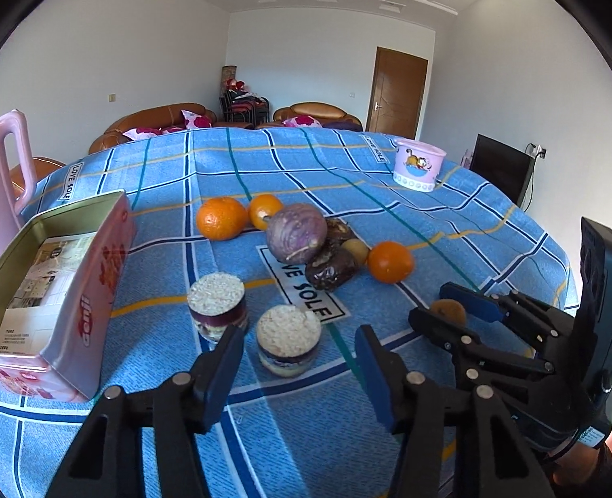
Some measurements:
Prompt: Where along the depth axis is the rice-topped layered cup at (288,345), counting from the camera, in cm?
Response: Approximately 11 cm.

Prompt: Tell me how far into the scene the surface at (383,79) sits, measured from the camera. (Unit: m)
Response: Approximately 3.32 m.

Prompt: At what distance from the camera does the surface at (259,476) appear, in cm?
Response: Approximately 7 cm.

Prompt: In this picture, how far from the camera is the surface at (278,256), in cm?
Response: Approximately 18 cm.

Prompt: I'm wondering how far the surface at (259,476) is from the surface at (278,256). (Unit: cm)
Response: Approximately 15 cm.

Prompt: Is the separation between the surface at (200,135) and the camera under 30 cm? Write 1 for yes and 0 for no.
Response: 0

